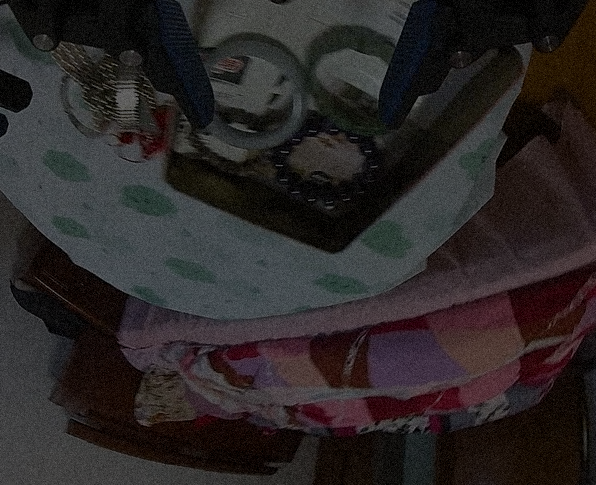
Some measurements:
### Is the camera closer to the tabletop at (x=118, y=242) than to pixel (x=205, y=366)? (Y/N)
Y.

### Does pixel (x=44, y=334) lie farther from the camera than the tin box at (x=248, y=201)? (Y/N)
Y.

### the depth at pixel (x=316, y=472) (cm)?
Around 285.4 cm.

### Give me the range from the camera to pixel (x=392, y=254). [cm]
Around 30.6 cm.

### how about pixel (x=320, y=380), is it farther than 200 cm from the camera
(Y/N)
N.

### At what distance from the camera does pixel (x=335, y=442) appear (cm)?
Around 296.9 cm.

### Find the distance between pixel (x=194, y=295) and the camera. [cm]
Around 44.5 cm.

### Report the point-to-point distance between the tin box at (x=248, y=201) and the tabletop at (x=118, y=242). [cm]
Around 23.6 cm.

